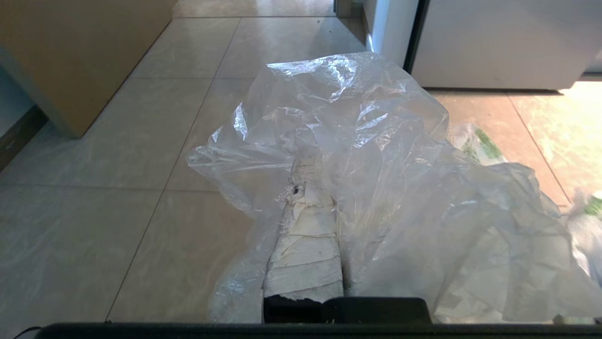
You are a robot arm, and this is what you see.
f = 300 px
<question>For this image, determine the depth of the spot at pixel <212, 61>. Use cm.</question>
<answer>The camera is 144cm from the spot at pixel <212, 61>.</answer>
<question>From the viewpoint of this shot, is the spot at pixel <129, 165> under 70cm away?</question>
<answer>no</answer>
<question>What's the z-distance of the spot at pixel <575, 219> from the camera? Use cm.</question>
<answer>I'd estimate 69cm.</answer>
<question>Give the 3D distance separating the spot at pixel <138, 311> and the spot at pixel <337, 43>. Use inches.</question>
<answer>About 54in, straight-line.</answer>
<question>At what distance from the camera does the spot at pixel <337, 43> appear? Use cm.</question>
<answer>About 151cm from the camera.</answer>
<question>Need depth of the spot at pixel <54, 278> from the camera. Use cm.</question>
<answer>78cm from the camera.</answer>
